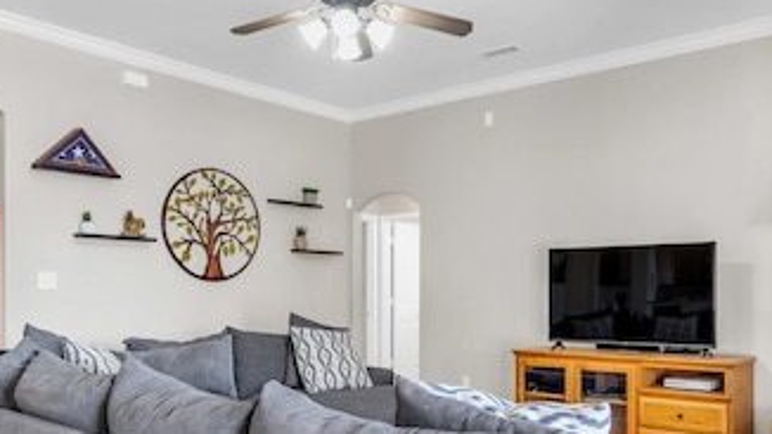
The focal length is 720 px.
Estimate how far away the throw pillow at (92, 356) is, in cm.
365.5
